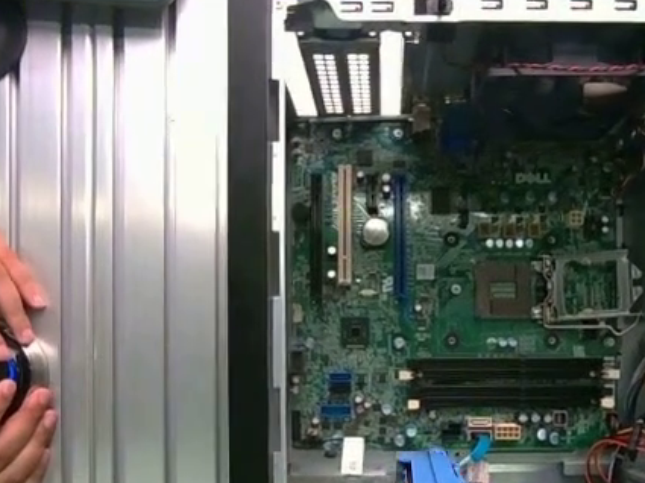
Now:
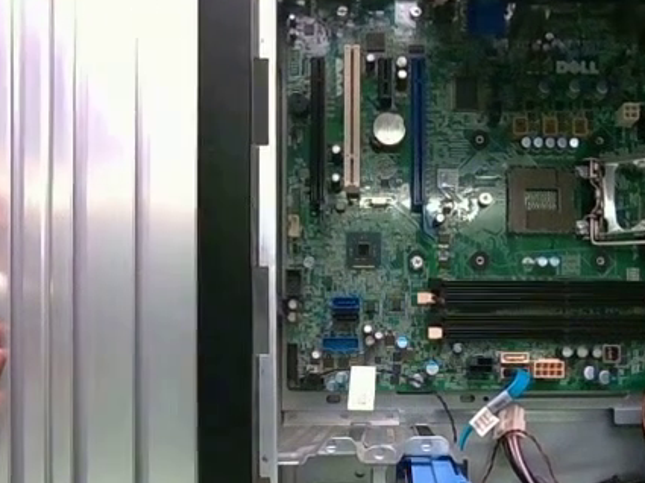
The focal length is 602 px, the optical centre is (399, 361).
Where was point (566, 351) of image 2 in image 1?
[522, 417]
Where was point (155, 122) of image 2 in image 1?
[181, 222]
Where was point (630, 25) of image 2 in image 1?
[576, 143]
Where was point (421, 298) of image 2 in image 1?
[402, 375]
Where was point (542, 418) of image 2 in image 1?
[504, 469]
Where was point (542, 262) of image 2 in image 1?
[503, 342]
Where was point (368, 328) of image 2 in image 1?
[358, 399]
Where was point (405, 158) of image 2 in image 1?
[390, 255]
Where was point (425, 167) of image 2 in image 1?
[406, 264]
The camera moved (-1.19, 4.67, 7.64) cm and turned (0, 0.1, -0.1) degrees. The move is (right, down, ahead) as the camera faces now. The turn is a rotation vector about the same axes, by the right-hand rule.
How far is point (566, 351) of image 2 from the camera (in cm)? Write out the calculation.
Match in image 1: (522, 417)
Lens distortion: small
With the camera's turn undone = (522, 417) rotated by (0, -0.1, 0.1) degrees = (521, 417)
Parallax in y = 417 − 351 = 66 px
Pixels from centre = 417 − 361 = 56 px
Depth = (focal length × move down − pixels from centre × move ahead) / parallax = (602 × 4.67 − 56 × 7.64) / 66 = (2811.34 − 427.84) / 66 = 2383.5 / 66 = 36.1 cm
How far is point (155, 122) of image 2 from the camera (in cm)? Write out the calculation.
Match in image 1: (181, 222)
Lens distortion: small
With the camera's turn undone = (181, 222) rotated by (0, -0.1, 0.1) degrees = (180, 222)
Parallax in y = 222 − 122 = 100 px
Pixels from centre = 222 − 361 = -139 px
Depth = (focal length × move down − pixels from centre × move ahead) / parallax = (602 × 4.67 − (-139) × 7.64) / 100 = (2811.34 − (-1061.96)) / 100 = 3873.3 / 100 = 38.7 cm
